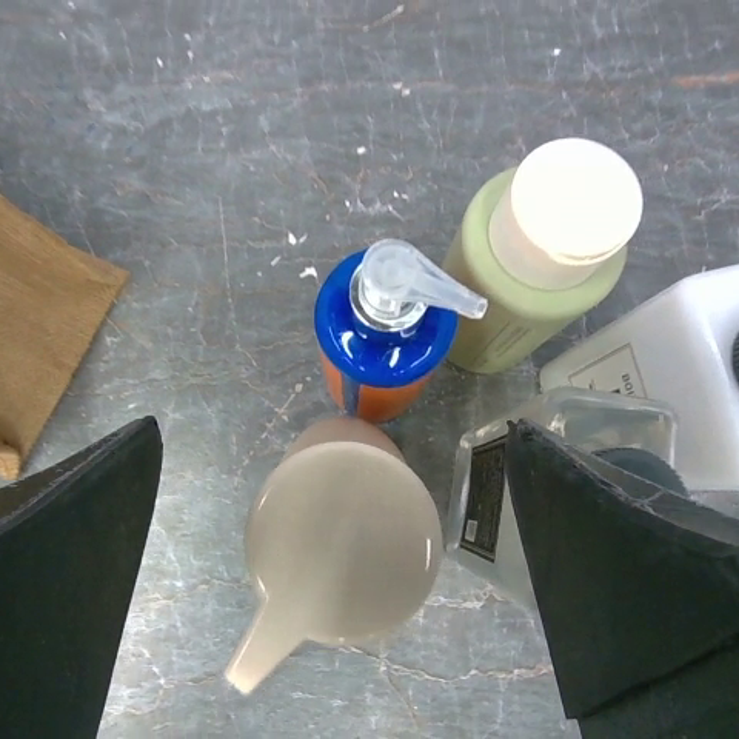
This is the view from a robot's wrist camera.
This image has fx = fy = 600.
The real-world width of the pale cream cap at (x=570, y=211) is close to 45 mm.
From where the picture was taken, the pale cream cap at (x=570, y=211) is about 213 mm away.
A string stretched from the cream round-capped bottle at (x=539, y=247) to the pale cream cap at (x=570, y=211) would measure 17 mm.
